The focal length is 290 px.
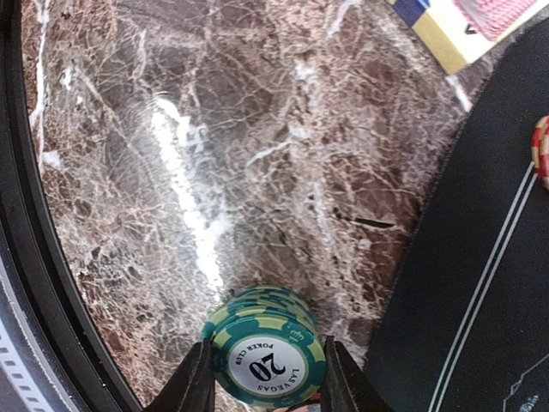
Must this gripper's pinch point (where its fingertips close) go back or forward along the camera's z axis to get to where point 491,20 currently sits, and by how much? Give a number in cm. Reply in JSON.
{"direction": "back", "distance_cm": 2.2}

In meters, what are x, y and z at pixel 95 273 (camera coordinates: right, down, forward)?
(-0.083, 0.032, 0.123)

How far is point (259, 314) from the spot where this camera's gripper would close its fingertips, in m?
0.018

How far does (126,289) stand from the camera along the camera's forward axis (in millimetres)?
123

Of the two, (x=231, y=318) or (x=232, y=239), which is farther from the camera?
(x=232, y=239)

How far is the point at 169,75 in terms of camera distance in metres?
0.111

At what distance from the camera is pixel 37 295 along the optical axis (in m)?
0.127

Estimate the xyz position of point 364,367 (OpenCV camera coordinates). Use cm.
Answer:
(4.6, 7.5, 11.8)

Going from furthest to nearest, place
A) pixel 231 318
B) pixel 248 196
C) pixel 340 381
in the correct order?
pixel 248 196, pixel 231 318, pixel 340 381

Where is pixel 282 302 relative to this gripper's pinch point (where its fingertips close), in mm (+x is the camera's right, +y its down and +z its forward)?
(5, -18, 8)

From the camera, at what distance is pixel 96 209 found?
12.0 centimetres

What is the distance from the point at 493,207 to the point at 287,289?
10.0cm

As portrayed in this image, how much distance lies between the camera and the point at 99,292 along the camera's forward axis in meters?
0.124

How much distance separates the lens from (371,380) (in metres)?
0.118

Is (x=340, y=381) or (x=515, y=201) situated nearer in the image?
(x=340, y=381)

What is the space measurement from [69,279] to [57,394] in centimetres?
9.4

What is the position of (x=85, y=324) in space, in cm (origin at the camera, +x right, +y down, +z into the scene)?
(-9.6, 6.3, 12.7)

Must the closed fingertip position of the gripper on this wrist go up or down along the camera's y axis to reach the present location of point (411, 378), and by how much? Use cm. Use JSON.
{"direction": "down", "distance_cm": 3.4}

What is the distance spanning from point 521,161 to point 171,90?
16.4cm

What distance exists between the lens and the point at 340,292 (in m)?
0.116

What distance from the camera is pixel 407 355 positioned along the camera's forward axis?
0.116m

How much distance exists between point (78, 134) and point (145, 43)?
0.052m

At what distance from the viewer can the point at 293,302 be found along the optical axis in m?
0.106

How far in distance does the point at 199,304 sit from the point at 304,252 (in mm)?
51

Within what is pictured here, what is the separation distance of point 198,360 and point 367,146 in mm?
97

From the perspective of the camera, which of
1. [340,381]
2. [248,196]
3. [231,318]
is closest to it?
[340,381]
